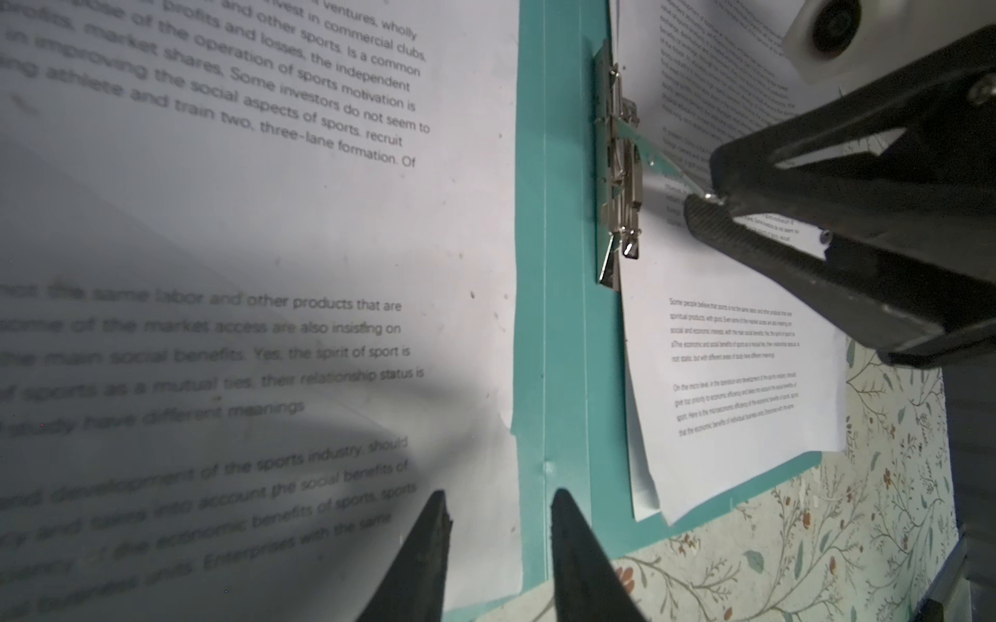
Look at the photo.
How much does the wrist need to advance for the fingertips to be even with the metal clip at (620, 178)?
approximately 9.5 cm
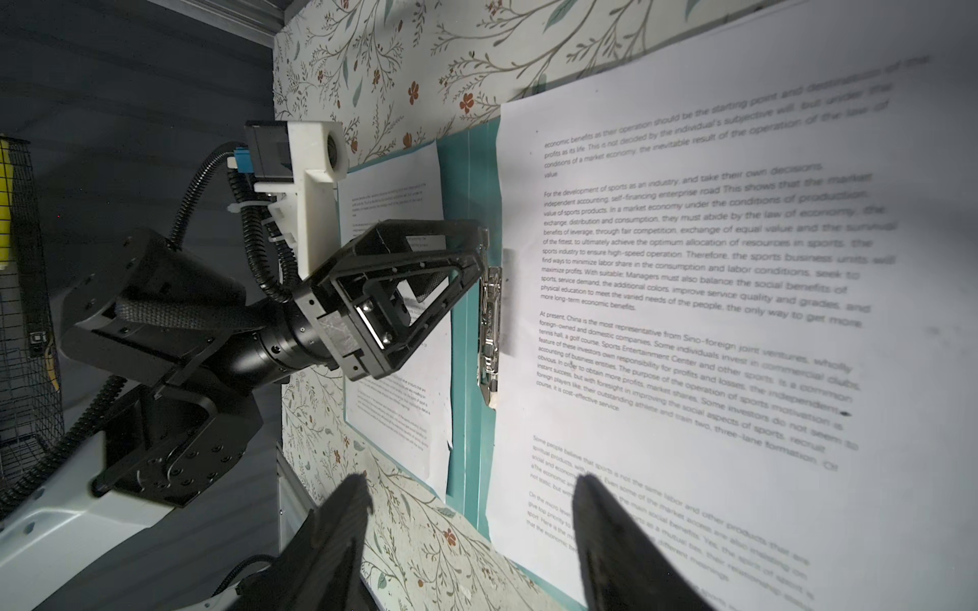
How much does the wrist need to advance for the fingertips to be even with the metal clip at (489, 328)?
approximately 16.3 cm
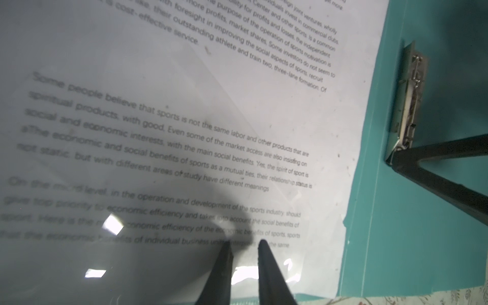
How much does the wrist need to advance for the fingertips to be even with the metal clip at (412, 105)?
approximately 8.5 cm
